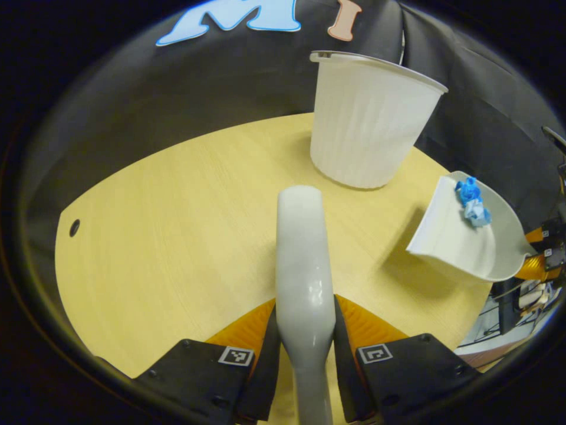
How far does the camera sit from the point at (245, 346)? Approx. 3.0 inches.
How far does the camera sit from the point at (427, 324)? Approx. 6.4 inches.
How far does the camera sit from the point at (285, 132)? Approx. 18.2 inches.
How far does the camera sit from the point at (234, 154)? Approx. 15.5 inches.
